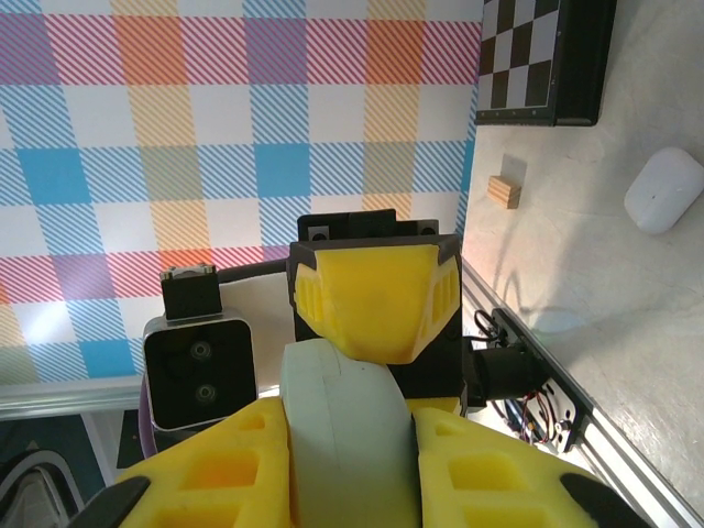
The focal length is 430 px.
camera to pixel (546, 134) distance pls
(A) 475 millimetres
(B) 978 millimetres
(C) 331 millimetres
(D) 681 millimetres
A
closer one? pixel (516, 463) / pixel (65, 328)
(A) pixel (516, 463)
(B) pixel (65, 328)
A
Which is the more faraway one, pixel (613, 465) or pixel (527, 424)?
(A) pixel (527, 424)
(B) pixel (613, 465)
A
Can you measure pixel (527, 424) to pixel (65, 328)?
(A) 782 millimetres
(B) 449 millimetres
A
